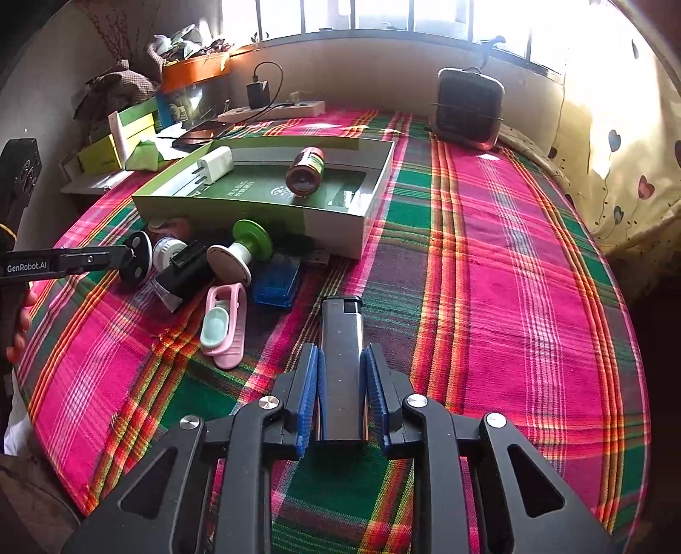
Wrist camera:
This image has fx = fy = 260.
- The black round disc seen at (139, 258) — depth in meters? Round it.
- About 0.16 metres
- Nearer to camera: the black lighter seen at (341, 358), or the green-and-white spool seen at (243, 251)?
- The black lighter
- Range to the blue case seen at (276, 281) in meters? Round it.
- About 0.15 metres
- Checking: how far is the black heater seen at (468, 106) from the black lighter seen at (341, 358) in meters? Round it.
- About 0.42 metres
- Tell me the distance between the red cap seen at (304, 170) and the plugged charger seen at (258, 95). Report lengths in meters. Round it.
- About 0.45 metres
